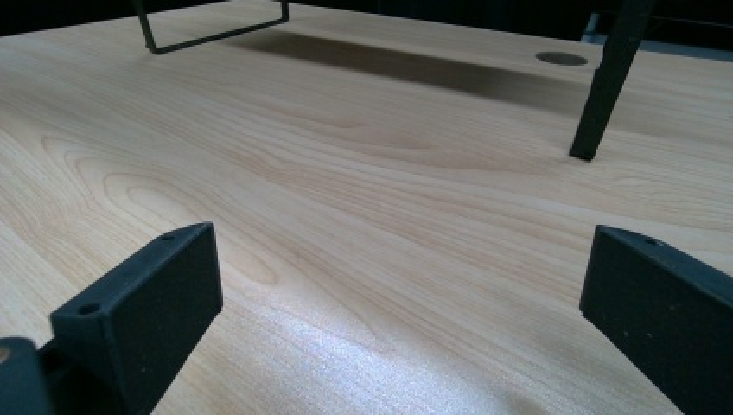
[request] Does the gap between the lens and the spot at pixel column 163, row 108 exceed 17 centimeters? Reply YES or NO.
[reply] YES
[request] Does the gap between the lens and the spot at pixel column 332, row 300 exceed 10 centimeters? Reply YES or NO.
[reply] YES
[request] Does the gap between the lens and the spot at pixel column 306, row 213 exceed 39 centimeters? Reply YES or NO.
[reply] NO
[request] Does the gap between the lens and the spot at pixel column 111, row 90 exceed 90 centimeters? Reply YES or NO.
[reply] NO
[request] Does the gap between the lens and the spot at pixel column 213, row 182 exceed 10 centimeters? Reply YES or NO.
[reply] YES
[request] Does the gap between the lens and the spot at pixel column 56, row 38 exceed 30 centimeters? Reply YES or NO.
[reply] YES
